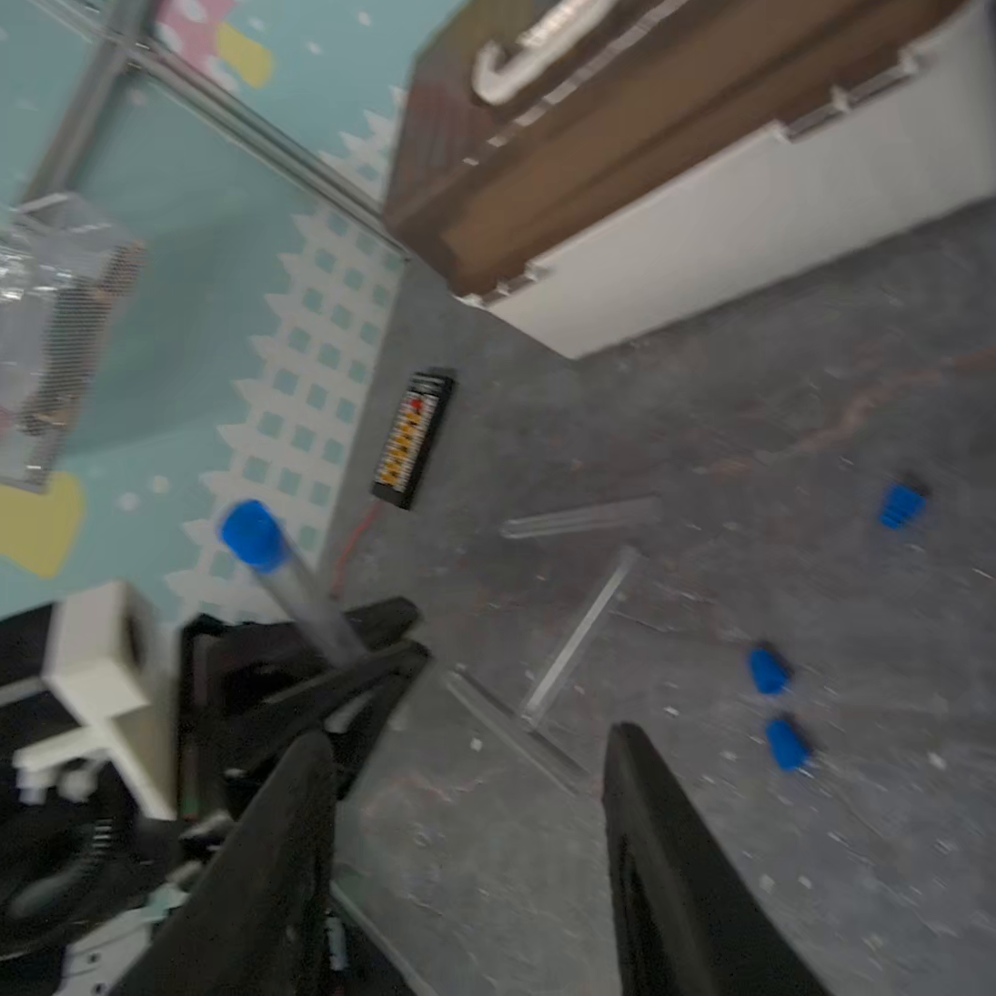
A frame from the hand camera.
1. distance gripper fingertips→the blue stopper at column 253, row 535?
0.124 meters
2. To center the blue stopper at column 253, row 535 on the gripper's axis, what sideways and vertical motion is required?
left: 0.069 meters, down: 0.028 meters
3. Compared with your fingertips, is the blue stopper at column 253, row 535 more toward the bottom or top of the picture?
top
